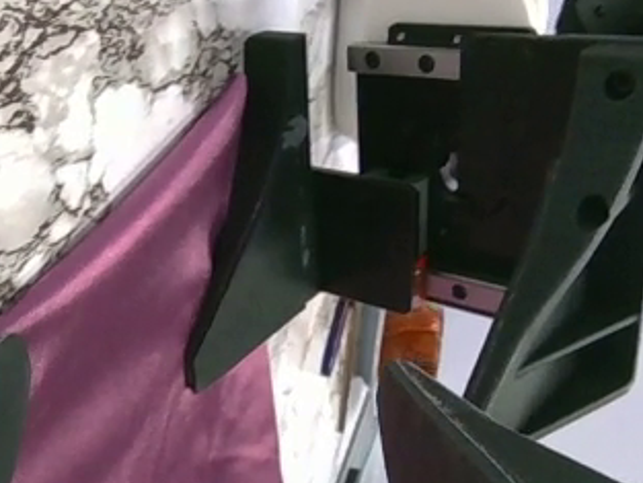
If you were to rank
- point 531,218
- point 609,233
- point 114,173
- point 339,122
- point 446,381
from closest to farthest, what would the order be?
point 114,173 < point 609,233 < point 531,218 < point 339,122 < point 446,381

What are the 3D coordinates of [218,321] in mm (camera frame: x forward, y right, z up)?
(259, -34, -26)

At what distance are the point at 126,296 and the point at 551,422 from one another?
0.123 metres

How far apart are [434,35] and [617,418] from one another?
0.796 metres

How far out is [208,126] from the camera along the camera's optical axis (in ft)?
0.809

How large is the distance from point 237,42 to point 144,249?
9.9cm

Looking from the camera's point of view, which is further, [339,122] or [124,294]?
[339,122]

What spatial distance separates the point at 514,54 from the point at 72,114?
134 mm

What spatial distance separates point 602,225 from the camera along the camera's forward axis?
217 mm

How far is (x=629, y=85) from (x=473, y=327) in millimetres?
727

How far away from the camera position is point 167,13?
0.701 ft

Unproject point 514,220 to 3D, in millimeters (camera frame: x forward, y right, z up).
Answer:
(273, 62, 6)

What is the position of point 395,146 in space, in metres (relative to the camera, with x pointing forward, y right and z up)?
(0.292, 0.025, 0.033)

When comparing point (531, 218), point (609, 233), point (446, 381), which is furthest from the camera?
point (446, 381)

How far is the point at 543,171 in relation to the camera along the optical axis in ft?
0.827

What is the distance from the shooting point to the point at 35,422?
0.164 metres

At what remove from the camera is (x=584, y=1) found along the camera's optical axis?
304 mm

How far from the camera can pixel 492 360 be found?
212mm

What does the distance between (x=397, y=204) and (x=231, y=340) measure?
74 millimetres

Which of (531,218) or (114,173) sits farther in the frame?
(531,218)

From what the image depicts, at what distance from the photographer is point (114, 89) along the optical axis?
187mm

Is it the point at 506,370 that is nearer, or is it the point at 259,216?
the point at 506,370

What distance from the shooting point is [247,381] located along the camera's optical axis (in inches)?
12.60
